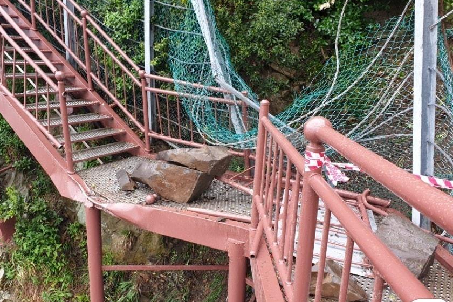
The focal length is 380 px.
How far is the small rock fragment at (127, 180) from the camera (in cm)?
377.7
